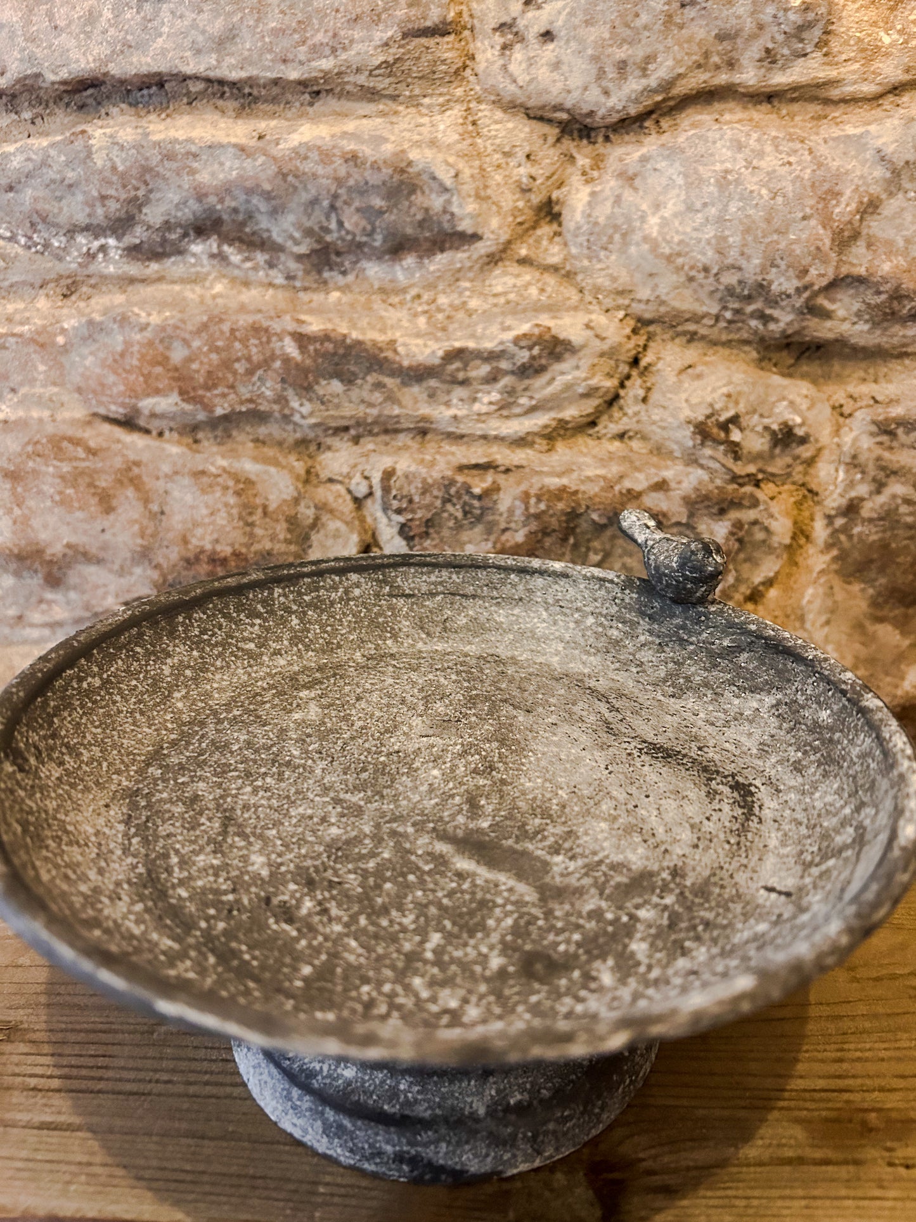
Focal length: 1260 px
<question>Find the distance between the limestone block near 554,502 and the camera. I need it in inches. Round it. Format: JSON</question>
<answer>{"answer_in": 21}</answer>
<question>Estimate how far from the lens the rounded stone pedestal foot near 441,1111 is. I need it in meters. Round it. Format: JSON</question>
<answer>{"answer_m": 0.38}</answer>
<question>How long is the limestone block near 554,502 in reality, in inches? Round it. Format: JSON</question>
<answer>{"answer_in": 8}</answer>
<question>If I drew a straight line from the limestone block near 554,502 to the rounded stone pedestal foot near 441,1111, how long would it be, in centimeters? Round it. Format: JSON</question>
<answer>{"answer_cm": 25}</answer>
